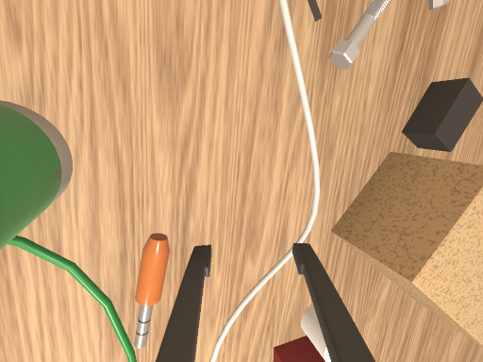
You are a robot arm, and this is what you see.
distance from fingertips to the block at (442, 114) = 5.6 in
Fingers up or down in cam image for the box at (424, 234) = up
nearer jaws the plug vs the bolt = the plug
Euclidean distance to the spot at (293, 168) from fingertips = 2.1 in
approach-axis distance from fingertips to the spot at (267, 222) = 0.7 in
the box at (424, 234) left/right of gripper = right
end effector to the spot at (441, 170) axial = 0.7 in
